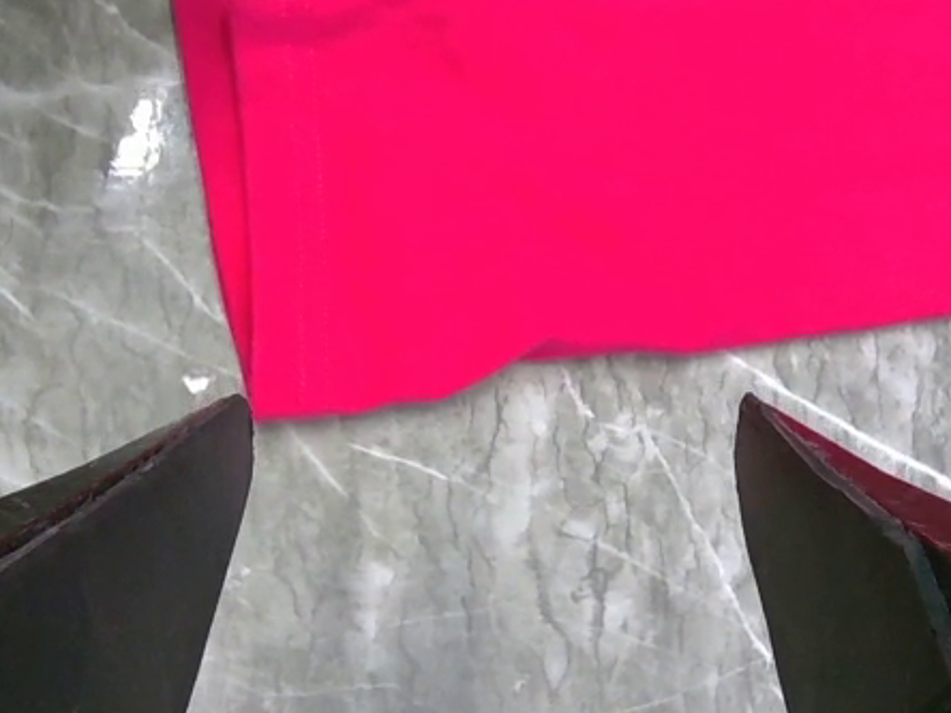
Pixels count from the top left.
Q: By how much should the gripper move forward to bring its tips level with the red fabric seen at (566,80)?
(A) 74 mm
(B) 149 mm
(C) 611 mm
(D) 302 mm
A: B
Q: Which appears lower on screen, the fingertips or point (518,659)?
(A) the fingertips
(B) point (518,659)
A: B
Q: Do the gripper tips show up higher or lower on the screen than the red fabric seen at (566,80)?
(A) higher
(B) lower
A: B
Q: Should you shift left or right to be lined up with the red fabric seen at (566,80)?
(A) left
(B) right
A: B
